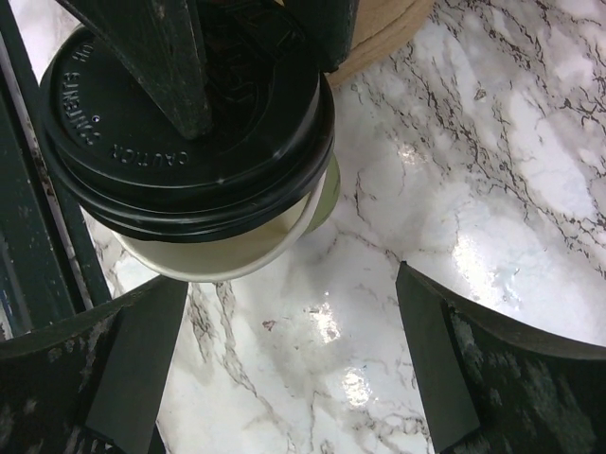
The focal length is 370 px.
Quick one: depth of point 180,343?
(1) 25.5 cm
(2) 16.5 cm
1
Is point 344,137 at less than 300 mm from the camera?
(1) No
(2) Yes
2
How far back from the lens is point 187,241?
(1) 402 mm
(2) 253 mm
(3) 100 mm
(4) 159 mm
3
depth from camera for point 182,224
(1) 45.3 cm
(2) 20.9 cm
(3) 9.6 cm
3
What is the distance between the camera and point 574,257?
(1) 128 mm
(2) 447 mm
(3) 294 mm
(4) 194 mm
4
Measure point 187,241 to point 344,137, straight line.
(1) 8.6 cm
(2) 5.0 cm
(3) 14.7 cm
3
